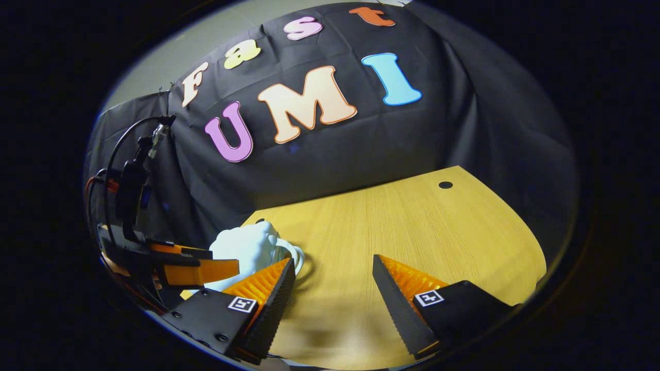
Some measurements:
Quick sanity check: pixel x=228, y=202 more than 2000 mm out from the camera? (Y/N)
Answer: N
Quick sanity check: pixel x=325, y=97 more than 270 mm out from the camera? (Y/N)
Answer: Y
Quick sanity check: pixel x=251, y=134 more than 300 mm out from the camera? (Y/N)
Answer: Y
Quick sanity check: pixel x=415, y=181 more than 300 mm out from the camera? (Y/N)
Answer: Y
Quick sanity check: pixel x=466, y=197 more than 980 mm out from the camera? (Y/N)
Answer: N
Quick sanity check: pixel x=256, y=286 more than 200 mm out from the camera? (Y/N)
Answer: N
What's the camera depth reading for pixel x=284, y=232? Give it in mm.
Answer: The camera is 653 mm from pixel x=284, y=232.
